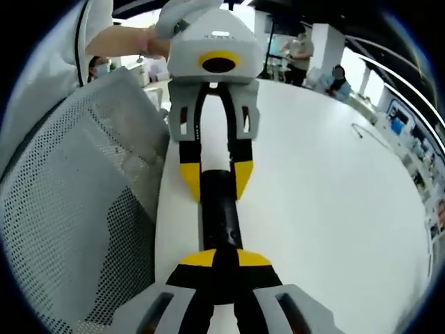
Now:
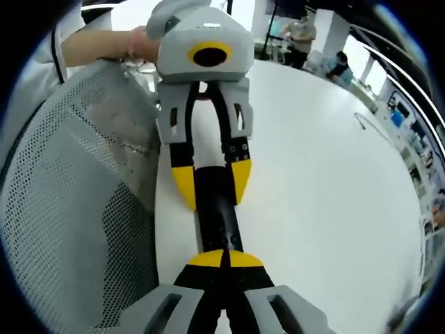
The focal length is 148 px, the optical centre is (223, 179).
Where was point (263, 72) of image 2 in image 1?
[265, 89]
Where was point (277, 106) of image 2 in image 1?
[277, 119]
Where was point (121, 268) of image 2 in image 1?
[120, 266]
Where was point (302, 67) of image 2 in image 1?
[301, 85]
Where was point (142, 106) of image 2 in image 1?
[151, 119]
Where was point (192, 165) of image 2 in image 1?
[199, 162]
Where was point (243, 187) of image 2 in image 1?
[243, 185]
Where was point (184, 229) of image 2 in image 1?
[186, 227]
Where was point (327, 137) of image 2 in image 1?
[326, 146]
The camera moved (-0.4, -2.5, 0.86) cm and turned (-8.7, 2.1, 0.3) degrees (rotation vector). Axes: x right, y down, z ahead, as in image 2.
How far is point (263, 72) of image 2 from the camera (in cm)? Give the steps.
In image 1: (265, 89)
Lens distortion: too large to triangulate
Depth by eye ≈ 41.7 cm
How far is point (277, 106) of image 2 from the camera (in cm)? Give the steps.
In image 1: (277, 119)
Lens distortion: too large to triangulate
Depth by eye ≈ 28.5 cm
